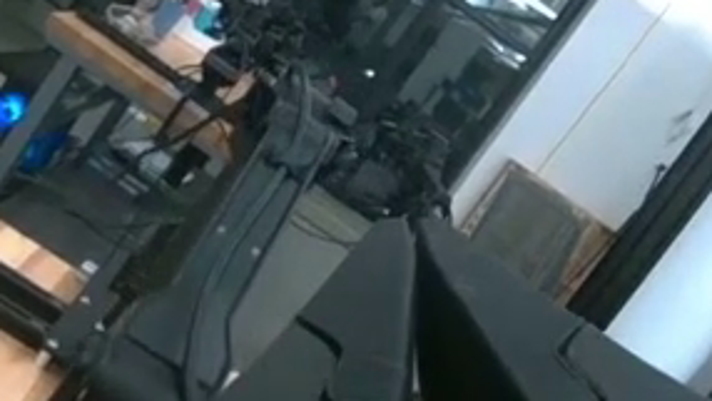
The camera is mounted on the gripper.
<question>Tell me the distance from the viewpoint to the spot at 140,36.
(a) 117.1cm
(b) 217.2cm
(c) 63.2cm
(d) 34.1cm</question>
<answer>b</answer>
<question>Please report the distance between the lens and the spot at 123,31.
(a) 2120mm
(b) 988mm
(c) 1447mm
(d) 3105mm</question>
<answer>a</answer>
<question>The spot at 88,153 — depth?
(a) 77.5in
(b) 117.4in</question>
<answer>b</answer>
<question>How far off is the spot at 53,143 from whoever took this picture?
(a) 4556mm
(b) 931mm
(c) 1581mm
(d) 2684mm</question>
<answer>d</answer>
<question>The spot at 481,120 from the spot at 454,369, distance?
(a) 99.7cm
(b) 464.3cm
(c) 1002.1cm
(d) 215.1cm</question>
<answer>b</answer>
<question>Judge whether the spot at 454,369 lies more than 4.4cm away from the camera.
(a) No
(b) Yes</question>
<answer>b</answer>
